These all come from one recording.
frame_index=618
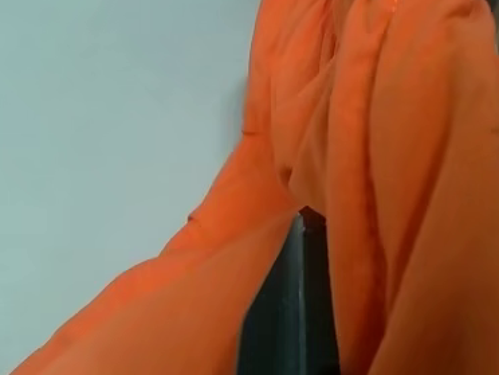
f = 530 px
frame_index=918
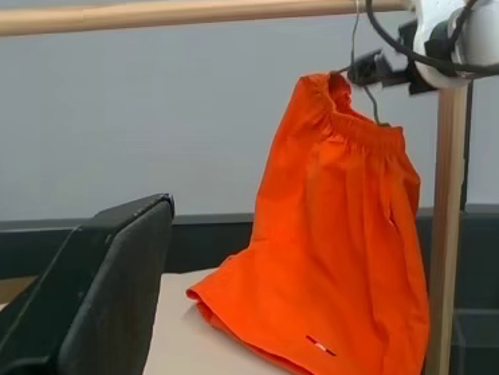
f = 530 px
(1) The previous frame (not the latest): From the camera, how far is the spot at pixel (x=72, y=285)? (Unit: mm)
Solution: 251
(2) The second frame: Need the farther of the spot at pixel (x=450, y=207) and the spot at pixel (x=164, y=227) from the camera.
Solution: spot at pixel (x=450, y=207)
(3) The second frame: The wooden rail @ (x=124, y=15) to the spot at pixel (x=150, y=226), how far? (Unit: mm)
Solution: 539
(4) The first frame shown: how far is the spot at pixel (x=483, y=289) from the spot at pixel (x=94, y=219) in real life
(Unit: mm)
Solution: 227
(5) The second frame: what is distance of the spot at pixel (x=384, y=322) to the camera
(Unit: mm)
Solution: 496
